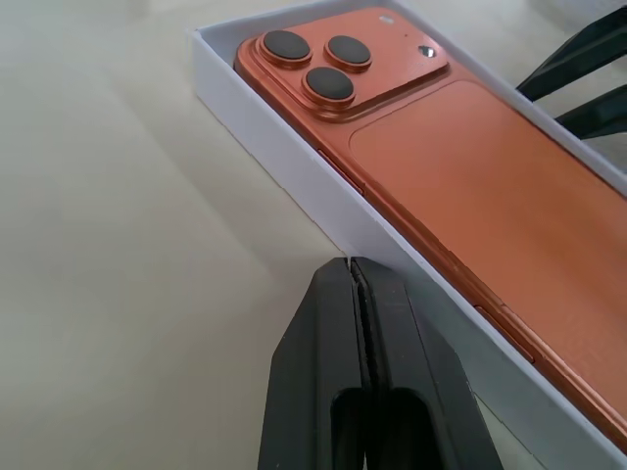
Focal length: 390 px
Depth of the spot at pixel (385, 320) from the viewer? Answer in mm.
Answer:
65 mm
In three-dimensional space, how far apart are the spot at pixel (372, 71) and the white box at (295, 162)? Answer in mm.
Answer:
43 mm
Tell me how far into the scene the white box at (295, 162) sits, measured from the camera. Answer in mm.
Answer:
103 mm
What distance separates the spot at pixel (164, 142) from the camera? Answer in mm.
Answer:
116 mm
camera to the spot at pixel (213, 46) distance pls
Answer in mm.
Answer:
114 mm
hey which is further back, the spot at pixel (500, 308) or the spot at pixel (372, 71)
Answer:
the spot at pixel (372, 71)
Taking the spot at pixel (103, 362) as the reference, how far behind it is the spot at pixel (331, 127) in depth? Answer in mm.
Answer:
23 mm
